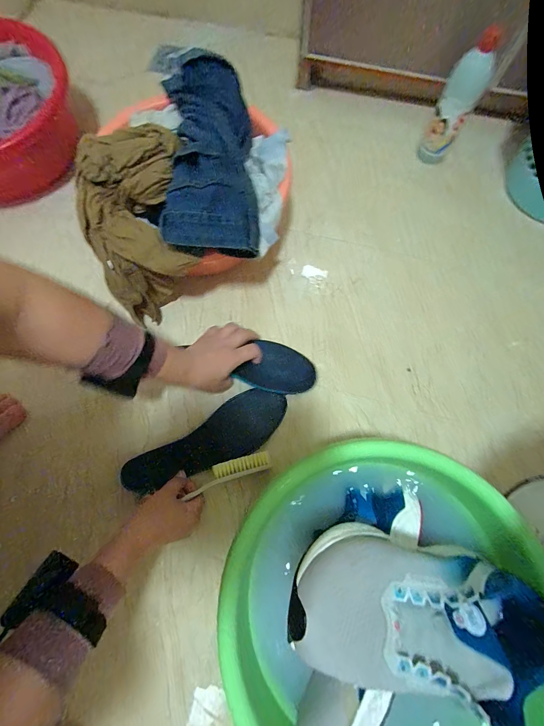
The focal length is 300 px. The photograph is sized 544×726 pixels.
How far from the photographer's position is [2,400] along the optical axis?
51.6 cm

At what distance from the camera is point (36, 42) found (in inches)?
22.27

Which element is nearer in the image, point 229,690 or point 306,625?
point 306,625

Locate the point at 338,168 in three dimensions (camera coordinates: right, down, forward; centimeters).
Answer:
(14.5, -42.3, 64.6)

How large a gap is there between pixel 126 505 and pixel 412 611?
38.0cm

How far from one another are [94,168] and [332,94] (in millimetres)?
608

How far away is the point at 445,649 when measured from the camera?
0.909 ft

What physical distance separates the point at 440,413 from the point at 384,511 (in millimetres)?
208

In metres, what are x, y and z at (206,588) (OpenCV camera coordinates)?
(-0.099, 0.338, 0.445)

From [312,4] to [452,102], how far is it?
34.3cm

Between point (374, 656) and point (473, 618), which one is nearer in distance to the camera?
point (374, 656)

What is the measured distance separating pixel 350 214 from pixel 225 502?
1.929 feet

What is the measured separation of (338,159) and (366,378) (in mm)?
499

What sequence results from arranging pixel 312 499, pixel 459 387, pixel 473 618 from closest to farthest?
1. pixel 473 618
2. pixel 312 499
3. pixel 459 387

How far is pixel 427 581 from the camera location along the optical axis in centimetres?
28.5

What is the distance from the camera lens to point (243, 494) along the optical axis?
47.9 cm

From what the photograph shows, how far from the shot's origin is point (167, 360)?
0.392 metres

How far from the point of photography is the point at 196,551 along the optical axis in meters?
0.452

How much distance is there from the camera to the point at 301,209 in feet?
2.027

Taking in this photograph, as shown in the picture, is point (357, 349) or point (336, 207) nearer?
point (357, 349)

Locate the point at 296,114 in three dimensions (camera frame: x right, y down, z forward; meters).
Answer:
(0.058, -0.588, 0.704)

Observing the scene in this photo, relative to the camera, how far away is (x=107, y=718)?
1.305 feet

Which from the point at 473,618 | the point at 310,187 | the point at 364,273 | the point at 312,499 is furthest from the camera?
the point at 310,187
